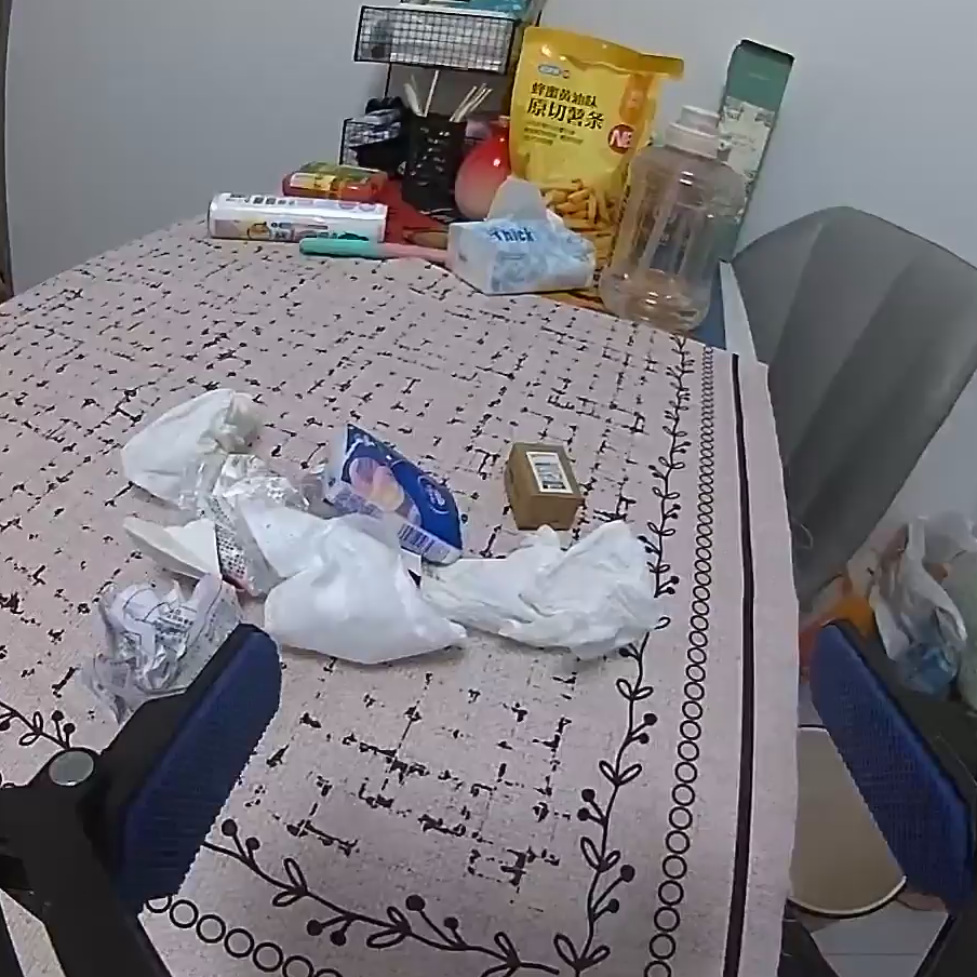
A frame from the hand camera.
What is the distance between the small brown box at column 544, row 494 and the patterned cloth at column 490, row 884, measured point to point? Tell me briefly.
About 205 millimeters apart.
Does the small brown box at column 544, row 494 surpass 95 millimeters in width?
no
farther from camera: the patterned cloth at column 490, row 884 or the small brown box at column 544, row 494? Answer in a sentence.
That would be the small brown box.
